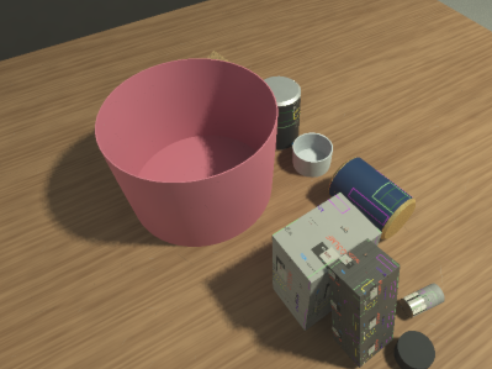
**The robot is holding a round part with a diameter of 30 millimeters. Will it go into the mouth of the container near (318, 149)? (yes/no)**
Yes

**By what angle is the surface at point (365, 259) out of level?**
11°

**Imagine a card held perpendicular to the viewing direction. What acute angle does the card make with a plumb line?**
52°

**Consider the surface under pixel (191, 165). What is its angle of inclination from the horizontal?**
0°

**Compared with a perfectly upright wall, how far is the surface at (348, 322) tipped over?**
0°

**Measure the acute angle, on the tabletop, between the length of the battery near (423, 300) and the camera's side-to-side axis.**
22°

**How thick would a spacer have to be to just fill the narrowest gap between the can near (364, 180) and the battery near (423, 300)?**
80 millimeters

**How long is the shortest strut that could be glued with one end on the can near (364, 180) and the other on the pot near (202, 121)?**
86 millimeters

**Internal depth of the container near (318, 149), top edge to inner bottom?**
36 millimeters

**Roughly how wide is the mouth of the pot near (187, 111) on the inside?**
241 millimeters

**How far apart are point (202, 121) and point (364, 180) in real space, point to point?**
302 millimeters

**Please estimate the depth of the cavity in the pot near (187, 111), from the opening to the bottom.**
159 millimeters

